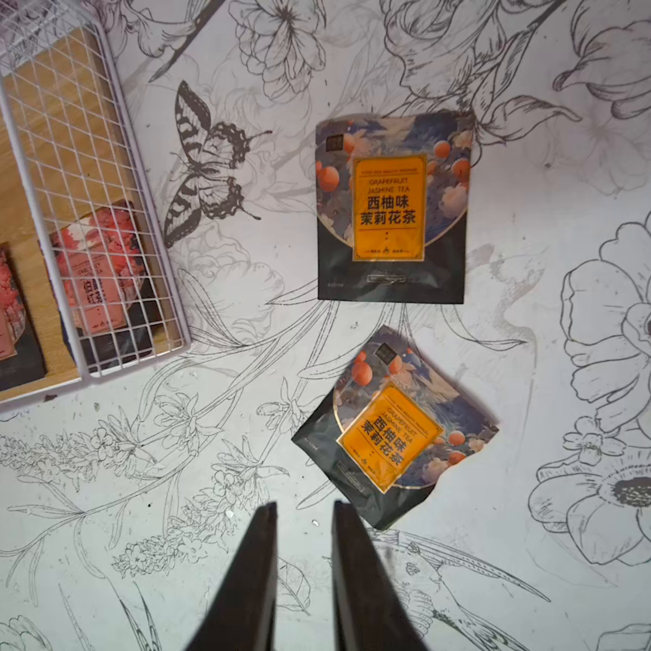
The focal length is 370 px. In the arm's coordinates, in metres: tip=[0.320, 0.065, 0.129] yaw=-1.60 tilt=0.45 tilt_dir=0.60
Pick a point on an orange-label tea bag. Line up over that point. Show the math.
Orange-label tea bag: pixel (394, 430)
Where the gripper would land: (363, 392)
Offset right in the image ≈ 0.018 m
Offset up in the image ≈ -0.018 m
Image right, in the arm's axes = (cos(yaw), sin(yaw)) = (cos(-1.60), sin(-1.60)) = (-0.029, -1.000)
Image up, in the arm's axes = (-sin(yaw), cos(yaw)) = (1.000, -0.029)
Move = offset right * image right + offset up * image up = 0.018 * (-0.029, -1.000) + (-0.018) * (1.000, -0.029) = (-0.019, -0.017) m
New position = tip + move = (0.320, 0.065) + (-0.019, -0.017) = (0.301, 0.048) m
Length of the move = sqrt((-0.019)^2 + (-0.017)^2) = 0.025 m
Lined up before the move (within 0.02 m)? 0.025 >= 0.02, so no
